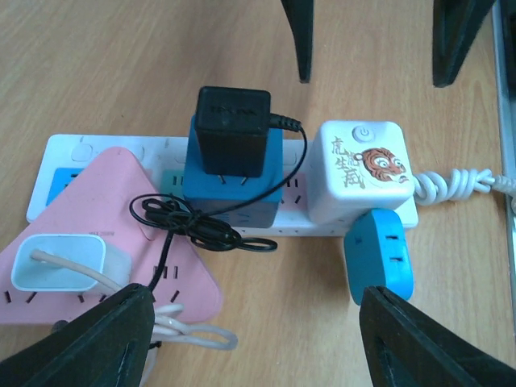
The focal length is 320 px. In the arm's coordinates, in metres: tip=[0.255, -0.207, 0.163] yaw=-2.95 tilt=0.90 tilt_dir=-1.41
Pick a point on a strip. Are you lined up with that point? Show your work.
Strip: pixel (72, 149)
Going straight down, the gripper lands at: (249, 325)
Error right in the image ≈ -0.147 m
Error up in the image ≈ 0.126 m
Image right, in the arm's axes = (cos(yaw), sin(yaw)) = (cos(-2.95), sin(-2.95)) = (-0.982, -0.190)
Image up, in the arm's axes = (-sin(yaw), cos(yaw)) = (0.190, -0.982)
Move = error right × image right + error up × image up = -0.147 × (-0.982, -0.190) + 0.126 × (0.190, -0.982) = (0.168, -0.096) m
Goal = tip + move = (0.255, -0.207) + (0.168, -0.096) = (0.423, -0.303) m
Distance to move = √(0.168² + (-0.096)²) = 0.193 m
Lined up (within 0.02 m)? 0.193 ≥ 0.02, so no
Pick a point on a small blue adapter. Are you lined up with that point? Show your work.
Small blue adapter: pixel (379, 254)
Going straight down, the gripper lands at: (249, 325)
Error right in the image ≈ 0.073 m
Error up in the image ≈ 0.036 m
Image right, in the arm's axes = (cos(yaw), sin(yaw)) = (cos(-2.95), sin(-2.95)) = (-0.982, -0.190)
Image up, in the arm's axes = (-sin(yaw), cos(yaw)) = (0.190, -0.982)
Move = error right × image right + error up × image up = 0.073 × (-0.982, -0.190) + 0.036 × (0.190, -0.982) = (-0.065, -0.049) m
Goal = tip + move = (0.255, -0.207) + (-0.065, -0.049) = (0.190, -0.256) m
Distance to move = √((-0.065)² + (-0.049)²) = 0.081 m
Lined up (within 0.02 m)? 0.081 ≥ 0.02, so no
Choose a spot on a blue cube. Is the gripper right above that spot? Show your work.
Blue cube: pixel (234, 181)
Going straight down, the gripper lands at: (249, 325)
Error right in the image ≈ -0.012 m
Error up in the image ≈ 0.074 m
Image right, in the arm's axes = (cos(yaw), sin(yaw)) = (cos(-2.95), sin(-2.95)) = (-0.982, -0.190)
Image up, in the arm's axes = (-sin(yaw), cos(yaw)) = (0.190, -0.982)
Move = error right × image right + error up × image up = -0.012 × (-0.982, -0.190) + 0.074 × (0.190, -0.982) = (0.026, -0.070) m
Goal = tip + move = (0.255, -0.207) + (0.026, -0.070) = (0.281, -0.277) m
Distance to move = √(0.026² + (-0.070)²) = 0.075 m
Lined up (within 0.02 m)? 0.075 ≥ 0.02, so no
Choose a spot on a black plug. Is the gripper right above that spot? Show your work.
Black plug: pixel (232, 131)
Going straight down, the gripper lands at: (249, 325)
Error right in the image ≈ -0.012 m
Error up in the image ≈ 0.076 m
Image right, in the arm's axes = (cos(yaw), sin(yaw)) = (cos(-2.95), sin(-2.95)) = (-0.982, -0.190)
Image up, in the arm's axes = (-sin(yaw), cos(yaw)) = (0.190, -0.982)
Move = error right × image right + error up × image up = -0.012 × (-0.982, -0.190) + 0.076 × (0.190, -0.982) = (0.026, -0.072) m
Goal = tip + move = (0.255, -0.207) + (0.026, -0.072) = (0.281, -0.279) m
Distance to move = √(0.026² + (-0.072)²) = 0.077 m
Lined up (within 0.02 m)? 0.077 ≥ 0.02, so no
